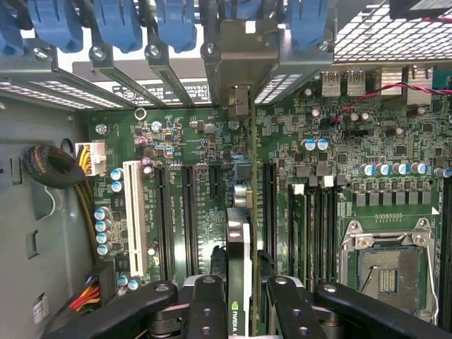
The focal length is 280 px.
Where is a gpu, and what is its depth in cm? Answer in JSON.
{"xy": [239, 276], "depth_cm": 12.9}
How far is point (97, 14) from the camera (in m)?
0.084
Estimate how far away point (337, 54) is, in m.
0.156
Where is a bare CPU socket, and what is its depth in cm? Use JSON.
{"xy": [389, 265], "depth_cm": 22.1}
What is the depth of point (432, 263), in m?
0.223
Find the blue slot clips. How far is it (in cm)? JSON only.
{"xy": [116, 22], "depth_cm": 8.6}
